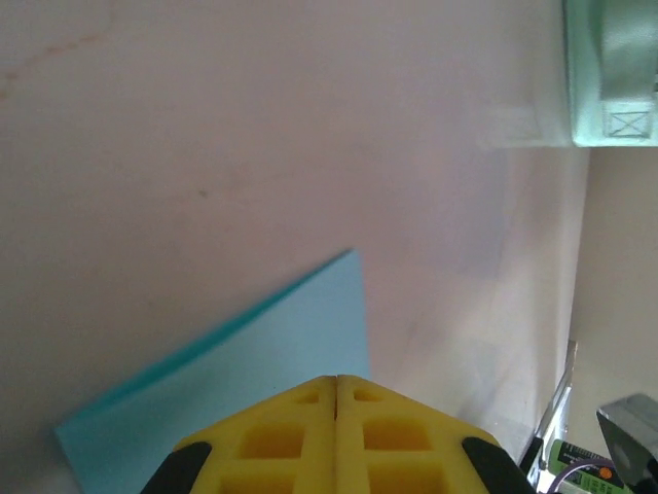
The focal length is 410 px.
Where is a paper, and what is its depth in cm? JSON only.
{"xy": [304, 333], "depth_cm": 13.2}
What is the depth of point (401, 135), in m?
0.158
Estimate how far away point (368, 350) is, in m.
0.163
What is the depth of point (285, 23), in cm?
10.7
